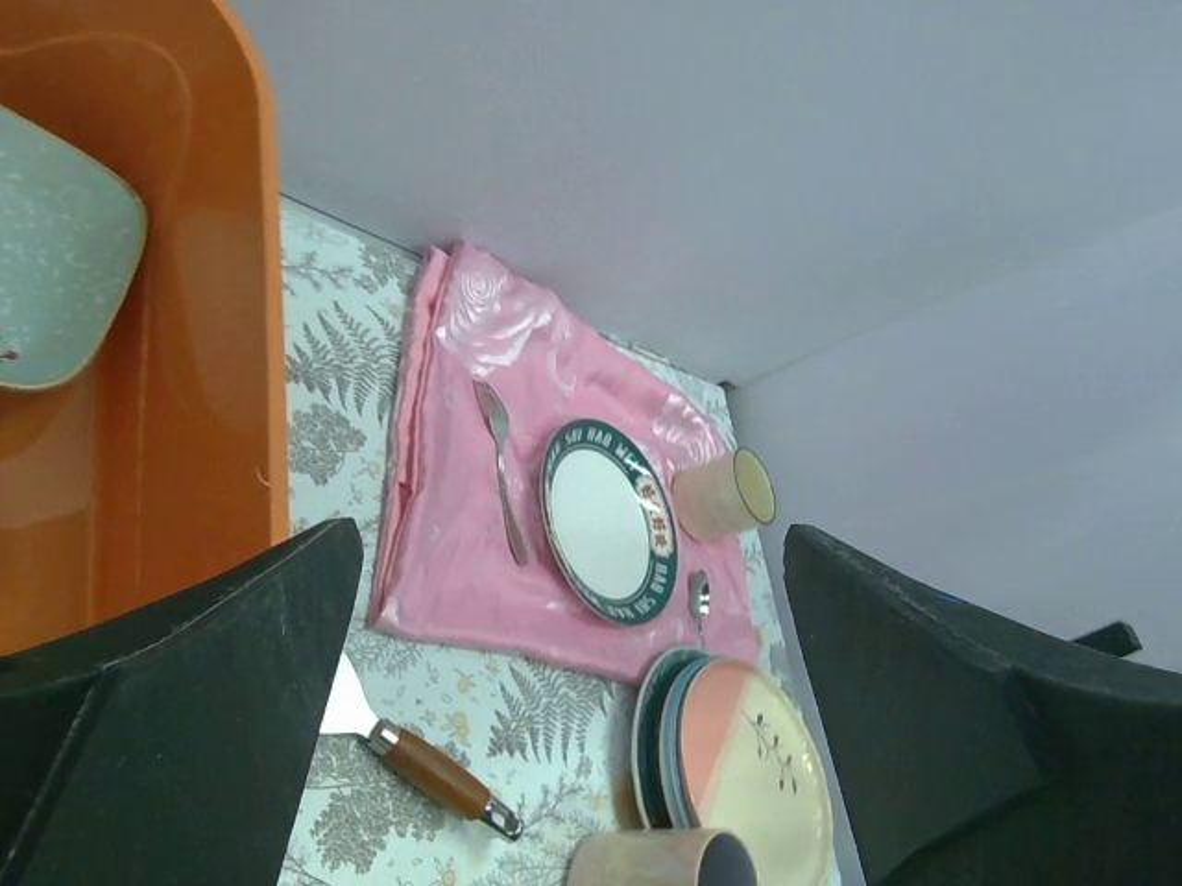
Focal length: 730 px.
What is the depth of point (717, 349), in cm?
95.2
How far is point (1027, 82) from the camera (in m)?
0.57
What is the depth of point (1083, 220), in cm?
78.2
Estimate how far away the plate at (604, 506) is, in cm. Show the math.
True span ≈ 19.8 cm
Opposite edges: (574, 421), (641, 622)
Span in the image = sqrt((641 - 574)^2 + (622 - 421)^2) = 212 px
Depth = focal length * true span / span in the image = 730 * 19.8 / 212 = 68.2 cm
